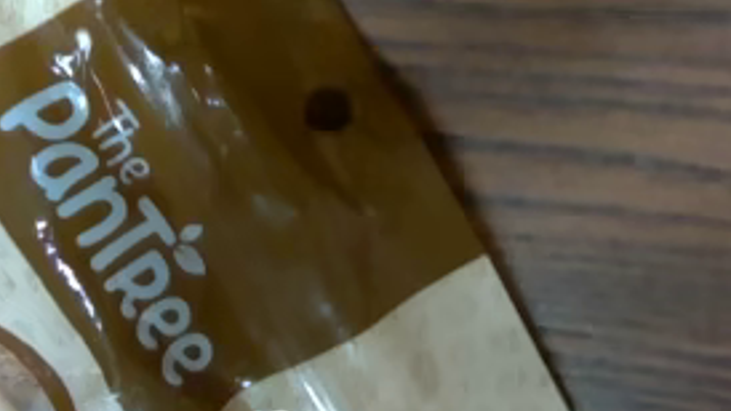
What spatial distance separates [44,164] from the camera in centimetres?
13.2

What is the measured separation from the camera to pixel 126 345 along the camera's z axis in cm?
13.9

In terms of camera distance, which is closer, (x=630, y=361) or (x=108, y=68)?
(x=108, y=68)

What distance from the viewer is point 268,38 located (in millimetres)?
139

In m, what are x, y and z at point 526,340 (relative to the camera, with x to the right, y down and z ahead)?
(0.028, 0.024, 0.158)

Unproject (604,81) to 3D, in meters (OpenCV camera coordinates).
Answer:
(0.038, -0.020, 0.144)

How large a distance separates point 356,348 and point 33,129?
64 mm

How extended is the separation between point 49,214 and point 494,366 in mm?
81

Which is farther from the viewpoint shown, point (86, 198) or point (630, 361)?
point (630, 361)

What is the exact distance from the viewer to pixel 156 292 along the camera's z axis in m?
0.14

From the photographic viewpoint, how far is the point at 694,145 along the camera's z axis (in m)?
0.15

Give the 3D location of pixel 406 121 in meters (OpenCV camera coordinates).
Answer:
(0.007, -0.014, 0.147)

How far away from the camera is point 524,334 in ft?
0.52

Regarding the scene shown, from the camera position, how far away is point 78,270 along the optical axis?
136 mm

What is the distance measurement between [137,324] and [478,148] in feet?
0.21

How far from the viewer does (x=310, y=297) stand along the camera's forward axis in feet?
0.48

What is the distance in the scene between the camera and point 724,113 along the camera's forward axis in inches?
5.65

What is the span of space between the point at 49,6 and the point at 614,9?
0.09m

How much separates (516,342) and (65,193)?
8.2 centimetres

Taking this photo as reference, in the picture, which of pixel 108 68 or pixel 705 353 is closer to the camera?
pixel 108 68

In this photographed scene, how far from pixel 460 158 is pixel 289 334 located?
42mm
